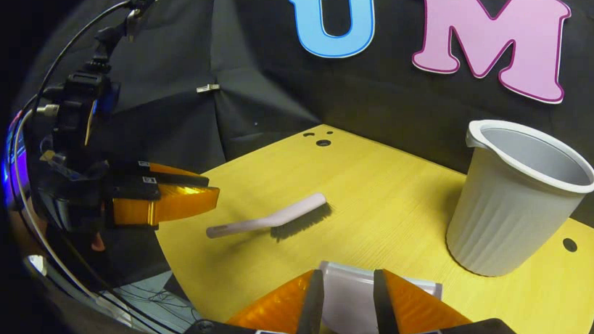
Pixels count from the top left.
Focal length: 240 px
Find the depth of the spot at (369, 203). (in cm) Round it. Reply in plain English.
Measured from the camera, the spot at (369, 203) is 47 cm away.

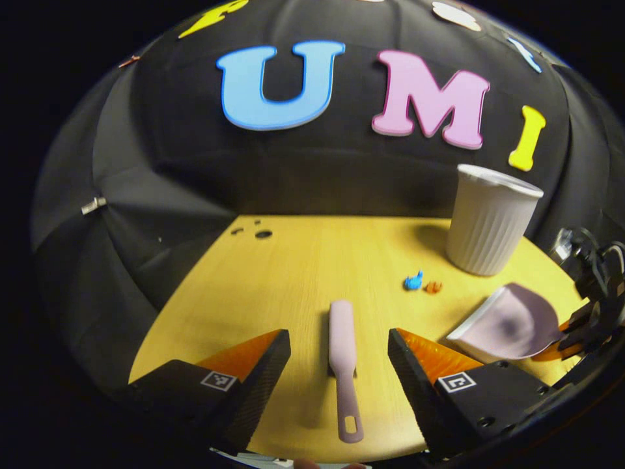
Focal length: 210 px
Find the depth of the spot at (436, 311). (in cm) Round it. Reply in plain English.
Measured from the camera, the spot at (436, 311) is 31 cm away.

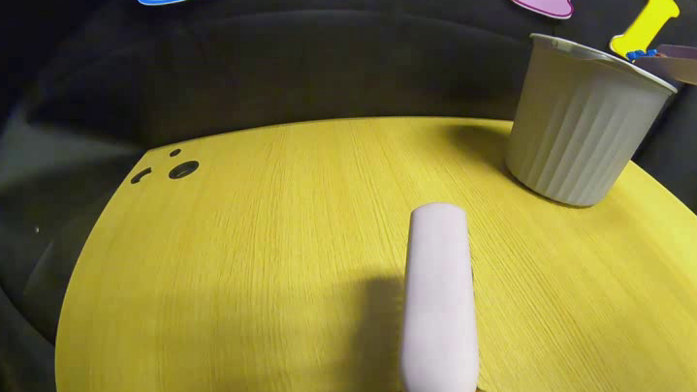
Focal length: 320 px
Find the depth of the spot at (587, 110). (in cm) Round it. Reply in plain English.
Measured from the camera, the spot at (587, 110) is 21 cm away.

